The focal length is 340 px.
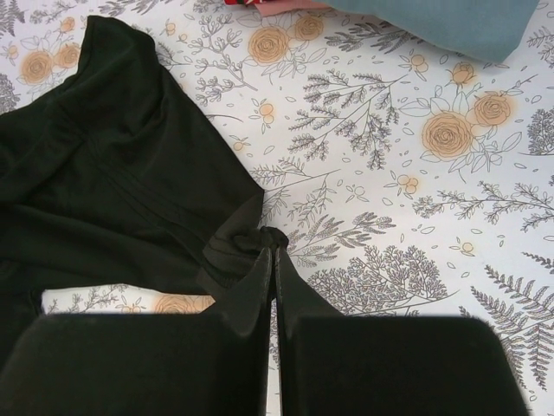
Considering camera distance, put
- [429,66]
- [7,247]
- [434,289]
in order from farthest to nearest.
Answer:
[7,247] → [429,66] → [434,289]

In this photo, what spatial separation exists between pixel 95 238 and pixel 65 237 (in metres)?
0.034

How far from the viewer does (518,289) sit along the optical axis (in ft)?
0.829

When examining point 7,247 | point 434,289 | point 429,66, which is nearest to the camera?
point 434,289

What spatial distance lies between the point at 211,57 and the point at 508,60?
0.860ft

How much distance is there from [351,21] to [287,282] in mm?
291

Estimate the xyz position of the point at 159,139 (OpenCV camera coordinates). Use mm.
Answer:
(-110, -68, 316)

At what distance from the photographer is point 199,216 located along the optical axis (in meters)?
0.301

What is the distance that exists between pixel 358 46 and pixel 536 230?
0.211 meters

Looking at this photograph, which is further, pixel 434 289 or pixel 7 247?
pixel 7 247

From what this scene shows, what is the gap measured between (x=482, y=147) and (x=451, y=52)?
8.8 centimetres

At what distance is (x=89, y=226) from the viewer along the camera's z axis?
0.309 m

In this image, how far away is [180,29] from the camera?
0.343 m

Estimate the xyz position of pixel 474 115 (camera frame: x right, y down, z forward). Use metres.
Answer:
(0.162, -0.079, 0.277)

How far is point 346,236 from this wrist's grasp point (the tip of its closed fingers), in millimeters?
145

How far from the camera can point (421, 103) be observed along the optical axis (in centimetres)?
28.6

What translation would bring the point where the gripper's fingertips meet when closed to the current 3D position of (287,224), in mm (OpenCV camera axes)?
(10, -8, 143)

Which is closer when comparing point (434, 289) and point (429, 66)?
point (434, 289)

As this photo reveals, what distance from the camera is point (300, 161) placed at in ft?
0.980

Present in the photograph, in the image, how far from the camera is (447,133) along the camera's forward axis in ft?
0.915

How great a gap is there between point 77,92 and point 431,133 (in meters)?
0.321

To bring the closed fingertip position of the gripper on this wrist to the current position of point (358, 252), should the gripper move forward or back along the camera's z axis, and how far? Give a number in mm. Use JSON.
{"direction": "forward", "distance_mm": 129}

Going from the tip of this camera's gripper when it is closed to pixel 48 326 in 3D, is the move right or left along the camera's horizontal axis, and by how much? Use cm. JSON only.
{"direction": "left", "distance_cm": 2.2}

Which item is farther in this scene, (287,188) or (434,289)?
(287,188)

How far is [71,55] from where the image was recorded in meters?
0.364

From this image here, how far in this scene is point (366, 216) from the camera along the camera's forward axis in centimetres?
28.1

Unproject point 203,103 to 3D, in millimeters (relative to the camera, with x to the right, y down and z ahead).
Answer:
(-70, -104, 325)
